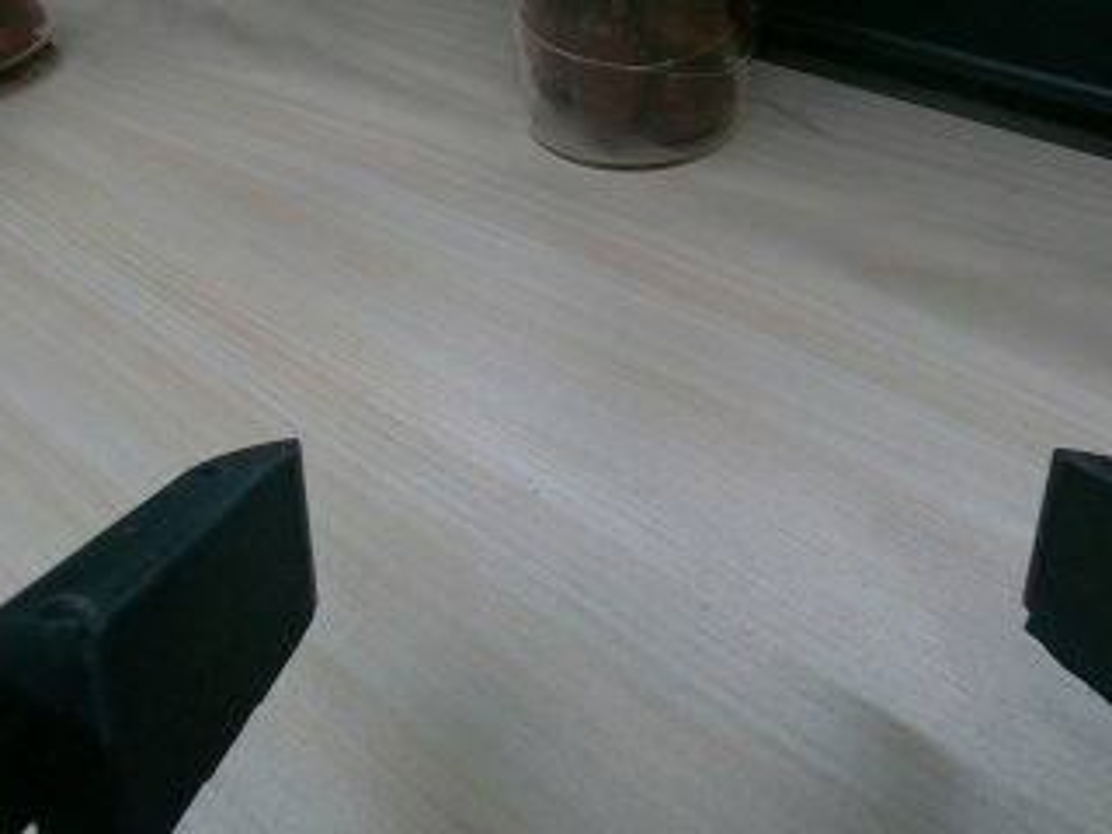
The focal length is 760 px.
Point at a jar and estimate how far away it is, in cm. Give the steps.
Position in the image: (637, 64)
Endpoints: (522, 83), (745, 83)
Size in pixels = 745 - 522 = 223 px
True size ≈ 6.0 cm
Distance = focal length * true size / size in pixels = 760 * 6.0 / 223 = 20.4 cm
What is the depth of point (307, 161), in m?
0.215
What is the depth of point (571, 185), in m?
0.201
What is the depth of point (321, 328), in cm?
17.0
